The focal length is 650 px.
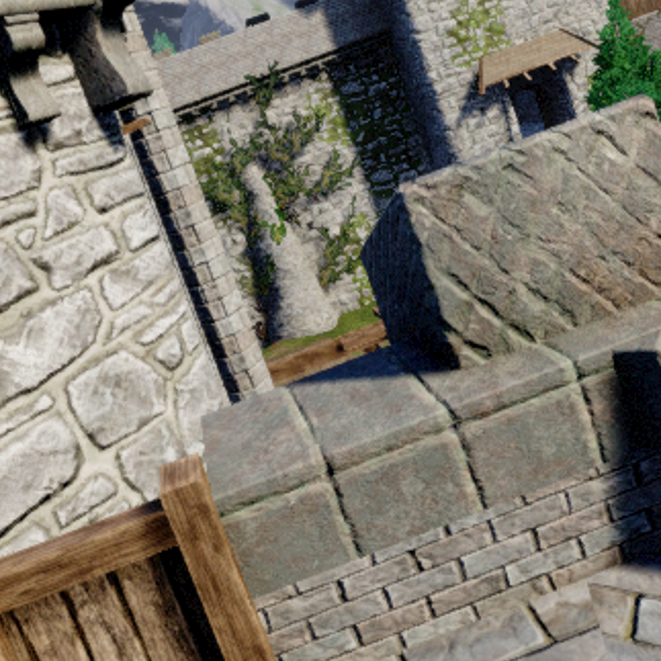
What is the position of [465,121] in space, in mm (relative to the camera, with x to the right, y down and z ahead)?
(6516, -10425, 32794)

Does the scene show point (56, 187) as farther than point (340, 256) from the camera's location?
No

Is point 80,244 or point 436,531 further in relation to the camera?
point 80,244

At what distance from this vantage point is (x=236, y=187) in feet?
110

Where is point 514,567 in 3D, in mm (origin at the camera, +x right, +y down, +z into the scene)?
(817, 1073, 3579)

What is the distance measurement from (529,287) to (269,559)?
181 cm

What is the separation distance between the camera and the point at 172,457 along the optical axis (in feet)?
20.2

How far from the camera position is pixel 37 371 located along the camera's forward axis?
5026mm

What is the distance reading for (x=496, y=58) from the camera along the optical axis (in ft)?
106

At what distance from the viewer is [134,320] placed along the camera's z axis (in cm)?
585

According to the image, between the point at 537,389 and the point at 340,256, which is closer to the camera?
the point at 537,389

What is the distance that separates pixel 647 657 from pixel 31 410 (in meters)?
4.02

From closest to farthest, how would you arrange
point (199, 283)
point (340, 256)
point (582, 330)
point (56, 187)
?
point (582, 330) < point (56, 187) < point (199, 283) < point (340, 256)

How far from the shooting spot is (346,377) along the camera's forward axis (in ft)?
12.7

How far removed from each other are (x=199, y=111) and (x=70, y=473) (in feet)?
99.0

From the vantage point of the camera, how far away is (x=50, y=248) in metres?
5.13

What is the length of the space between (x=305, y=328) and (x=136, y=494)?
97.3 feet

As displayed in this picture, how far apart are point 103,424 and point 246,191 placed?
96.5ft

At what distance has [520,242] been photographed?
3.44 m

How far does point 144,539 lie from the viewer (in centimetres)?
303

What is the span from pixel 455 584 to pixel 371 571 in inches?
16.3

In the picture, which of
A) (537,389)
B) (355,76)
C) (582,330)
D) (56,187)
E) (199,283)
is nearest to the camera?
(537,389)

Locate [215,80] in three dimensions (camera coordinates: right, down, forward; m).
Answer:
(-5.82, -12.81, 31.61)
